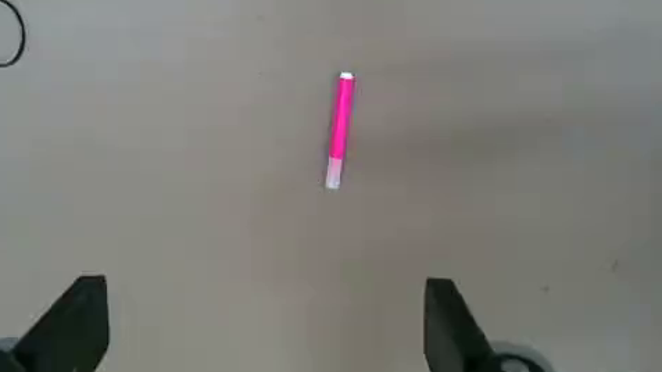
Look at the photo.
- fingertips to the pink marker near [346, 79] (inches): 17.7
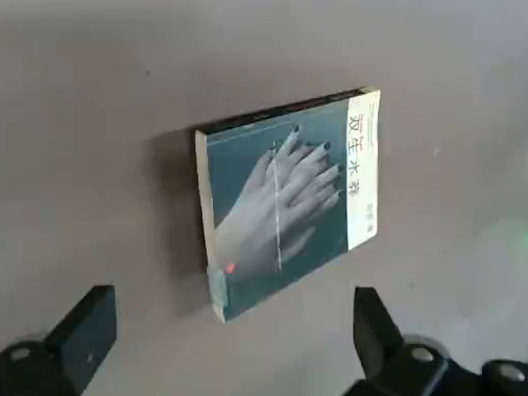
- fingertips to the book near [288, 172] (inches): 7.8
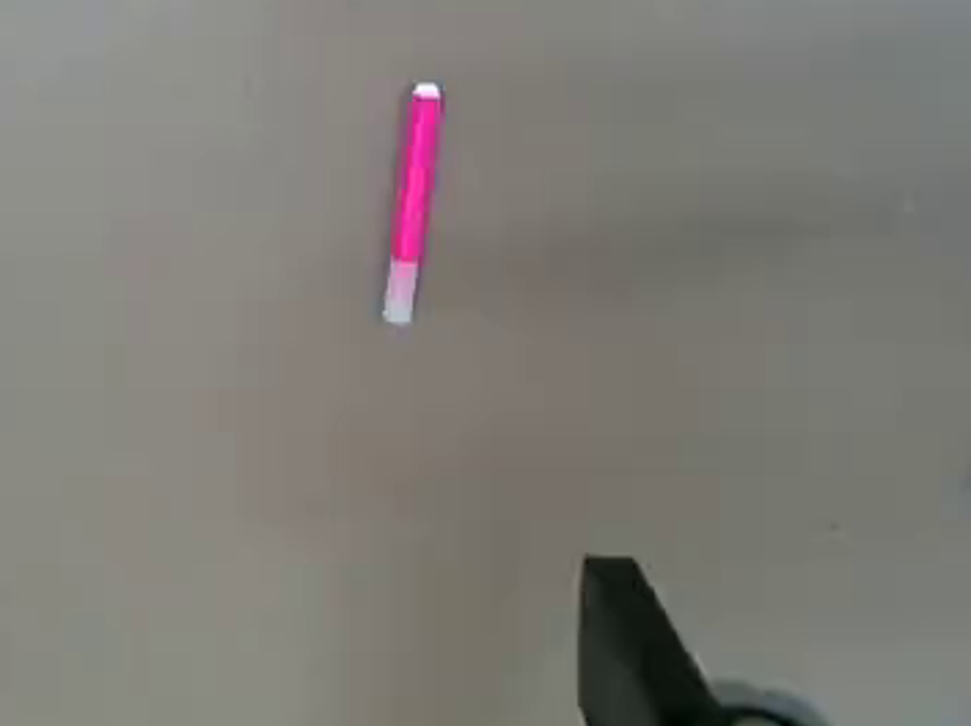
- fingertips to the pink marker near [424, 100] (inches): 16.9
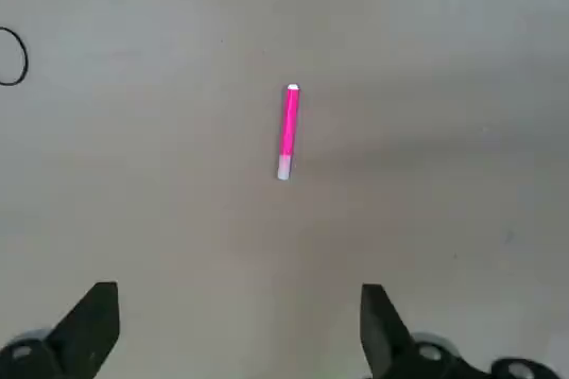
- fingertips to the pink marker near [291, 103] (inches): 16.5
